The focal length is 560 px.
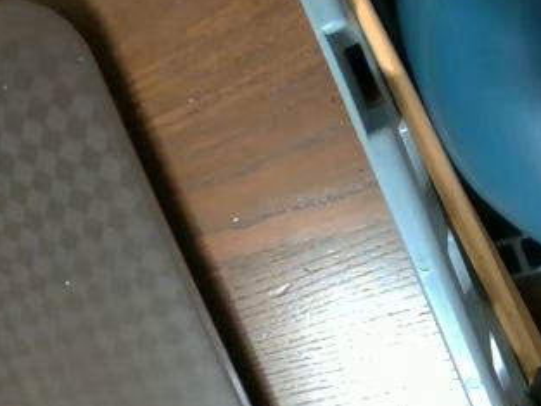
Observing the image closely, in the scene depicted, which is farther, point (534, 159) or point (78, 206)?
point (78, 206)

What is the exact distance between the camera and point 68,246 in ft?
1.02

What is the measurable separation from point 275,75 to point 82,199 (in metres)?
0.13

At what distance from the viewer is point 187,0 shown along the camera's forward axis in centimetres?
25.9

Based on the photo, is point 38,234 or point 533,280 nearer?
point 533,280

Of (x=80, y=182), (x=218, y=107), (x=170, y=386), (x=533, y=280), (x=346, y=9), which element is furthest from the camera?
(x=170, y=386)

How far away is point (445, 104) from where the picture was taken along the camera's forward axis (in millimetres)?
163

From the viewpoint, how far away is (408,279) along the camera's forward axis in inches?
10.59

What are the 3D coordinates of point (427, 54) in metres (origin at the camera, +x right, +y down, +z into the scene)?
(0.044, -0.042, 0.160)

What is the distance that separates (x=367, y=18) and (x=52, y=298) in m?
0.25

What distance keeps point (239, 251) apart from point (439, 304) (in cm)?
14.1

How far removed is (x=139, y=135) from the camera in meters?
0.28

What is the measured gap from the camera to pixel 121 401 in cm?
33.3

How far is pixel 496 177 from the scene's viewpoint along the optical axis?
0.17 metres

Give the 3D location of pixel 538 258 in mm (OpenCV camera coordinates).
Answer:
(108, 23, 233)

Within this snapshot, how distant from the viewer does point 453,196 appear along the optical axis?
0.595 feet

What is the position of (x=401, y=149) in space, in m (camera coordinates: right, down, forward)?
(0.036, -0.015, 0.157)

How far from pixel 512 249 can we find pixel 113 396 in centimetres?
23.9

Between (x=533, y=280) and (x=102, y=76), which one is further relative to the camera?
(x=102, y=76)

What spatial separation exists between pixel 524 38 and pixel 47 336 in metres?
0.30

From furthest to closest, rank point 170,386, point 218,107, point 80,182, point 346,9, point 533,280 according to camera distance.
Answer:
point 170,386 → point 80,182 → point 218,107 → point 533,280 → point 346,9

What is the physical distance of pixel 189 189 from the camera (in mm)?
285

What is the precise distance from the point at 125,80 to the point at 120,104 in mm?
13
